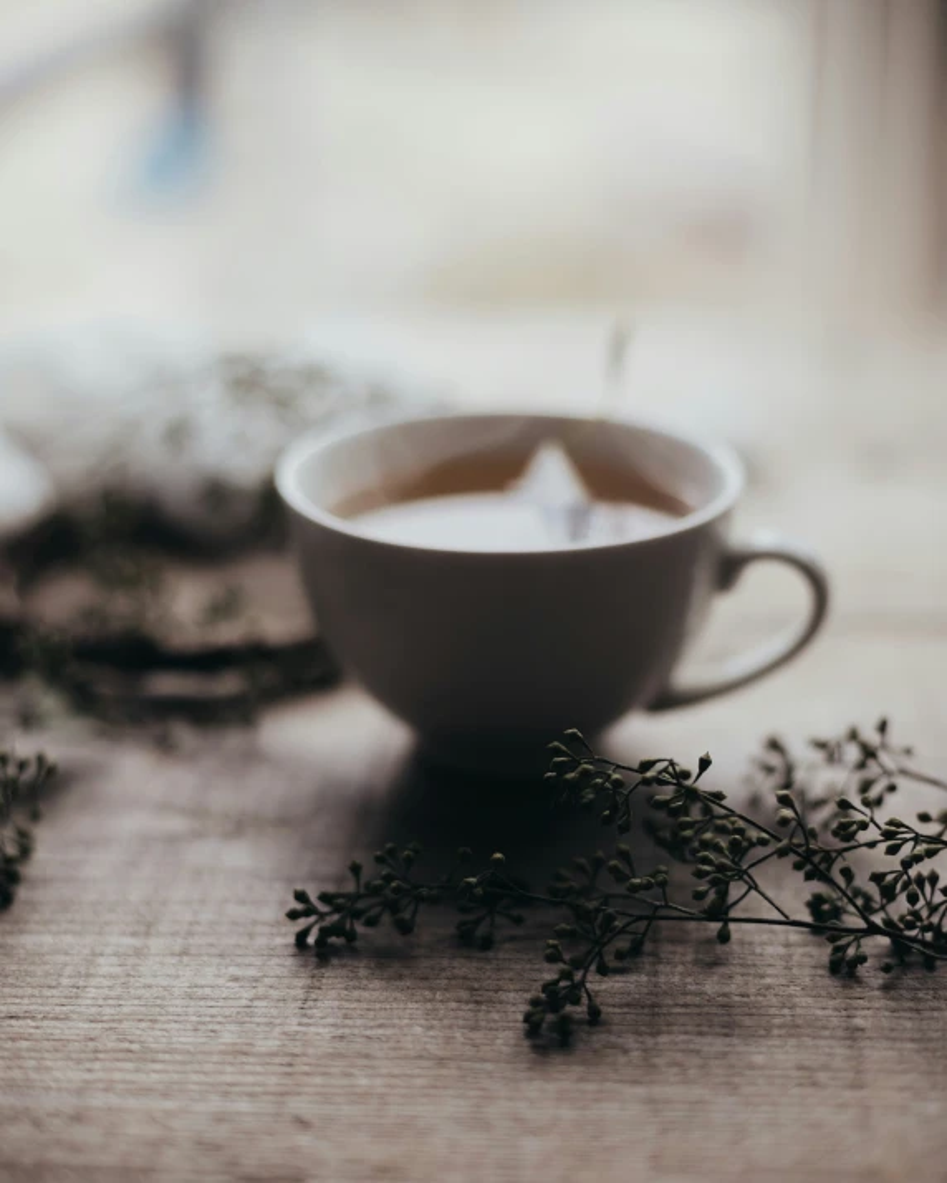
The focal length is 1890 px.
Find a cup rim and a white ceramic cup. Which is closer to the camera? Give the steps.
Cup rim: pixel (388, 424), depth: about 43.5 cm
White ceramic cup: pixel (525, 603), depth: about 37.4 cm
Compare the depths: 37.4 < 43.5
Answer: white ceramic cup
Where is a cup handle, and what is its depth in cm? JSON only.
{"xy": [767, 647], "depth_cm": 42.2}
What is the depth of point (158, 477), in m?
0.501
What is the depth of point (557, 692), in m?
0.386
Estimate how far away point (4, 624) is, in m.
0.464
